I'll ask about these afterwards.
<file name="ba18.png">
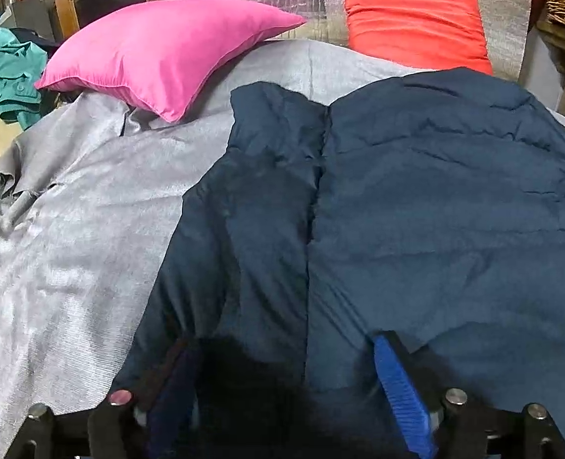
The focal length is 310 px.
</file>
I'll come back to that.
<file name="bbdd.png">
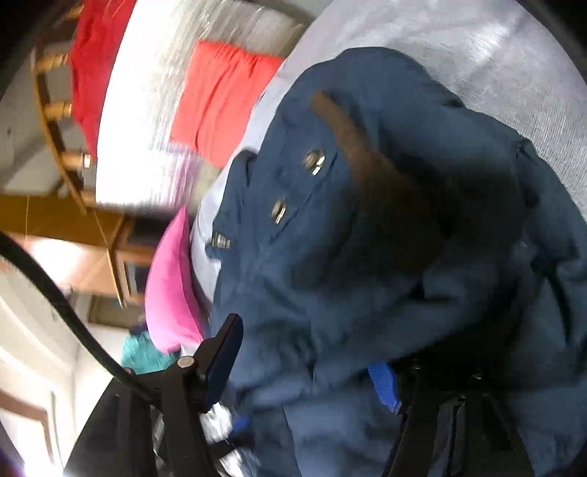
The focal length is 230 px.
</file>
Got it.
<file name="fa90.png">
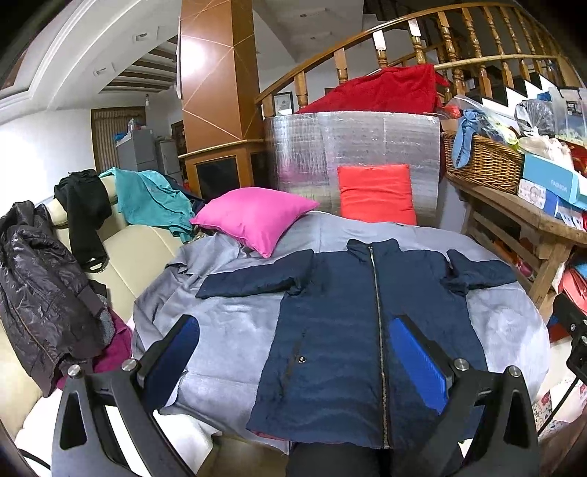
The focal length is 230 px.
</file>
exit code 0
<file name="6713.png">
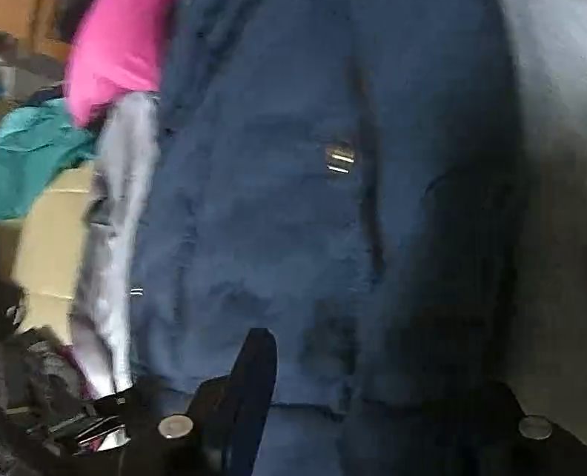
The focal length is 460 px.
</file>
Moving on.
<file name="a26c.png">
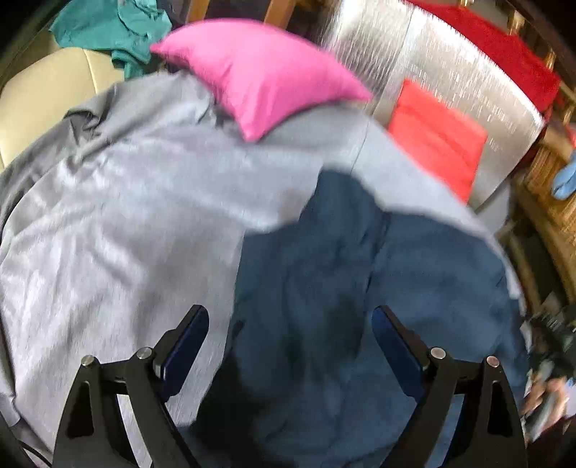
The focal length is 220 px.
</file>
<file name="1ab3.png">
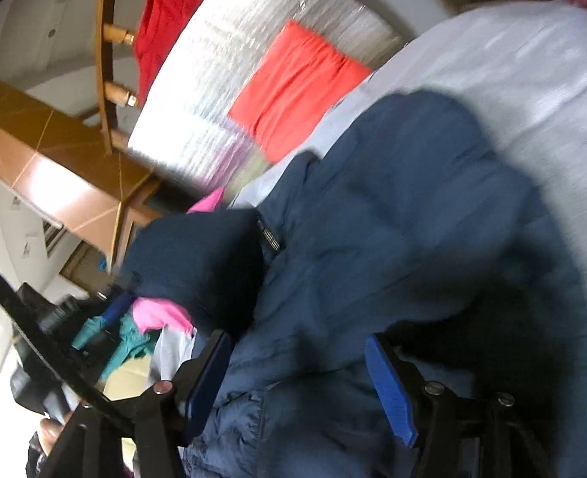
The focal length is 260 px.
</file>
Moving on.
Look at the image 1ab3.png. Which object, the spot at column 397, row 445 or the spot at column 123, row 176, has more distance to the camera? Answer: spot at column 123, row 176
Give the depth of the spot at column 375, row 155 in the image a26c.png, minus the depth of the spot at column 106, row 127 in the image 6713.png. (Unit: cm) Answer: -50.0
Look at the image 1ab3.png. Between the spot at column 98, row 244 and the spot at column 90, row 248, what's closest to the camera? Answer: spot at column 98, row 244
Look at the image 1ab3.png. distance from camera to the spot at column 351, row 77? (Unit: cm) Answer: 59.1
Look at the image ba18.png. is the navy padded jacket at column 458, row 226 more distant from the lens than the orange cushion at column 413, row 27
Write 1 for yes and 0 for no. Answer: 0
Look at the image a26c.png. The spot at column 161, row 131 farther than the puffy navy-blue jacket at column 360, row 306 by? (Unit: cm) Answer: 15.5
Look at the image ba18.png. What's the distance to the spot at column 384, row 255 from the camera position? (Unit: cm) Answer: 13.5
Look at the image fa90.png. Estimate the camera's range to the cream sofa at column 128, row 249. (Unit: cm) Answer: 65.9
